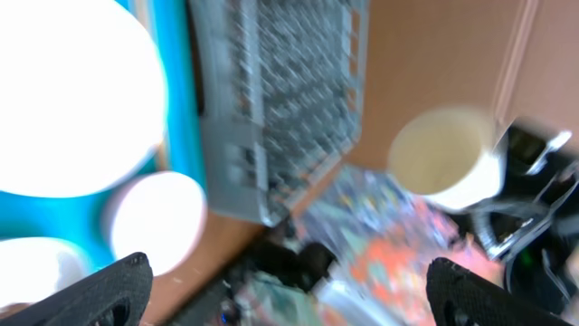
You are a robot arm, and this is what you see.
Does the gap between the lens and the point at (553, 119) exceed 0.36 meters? Yep
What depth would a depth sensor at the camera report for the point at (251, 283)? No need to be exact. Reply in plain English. Roughly 0.58 meters.
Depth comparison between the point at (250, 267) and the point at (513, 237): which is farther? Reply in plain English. I think the point at (250, 267).
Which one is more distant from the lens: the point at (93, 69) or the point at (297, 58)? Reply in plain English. The point at (297, 58) is further away.
